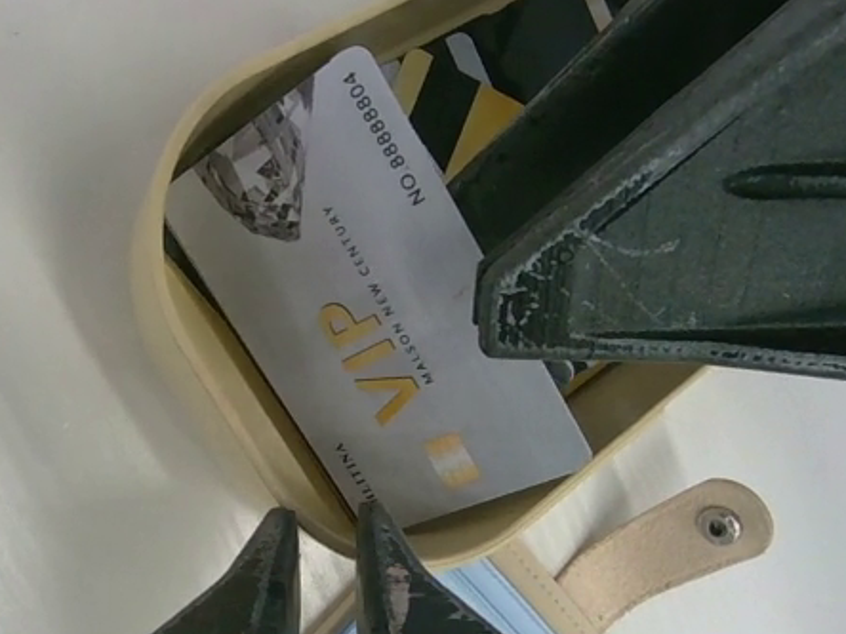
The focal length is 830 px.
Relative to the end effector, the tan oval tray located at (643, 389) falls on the right.
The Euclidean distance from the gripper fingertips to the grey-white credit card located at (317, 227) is 5.4 cm.
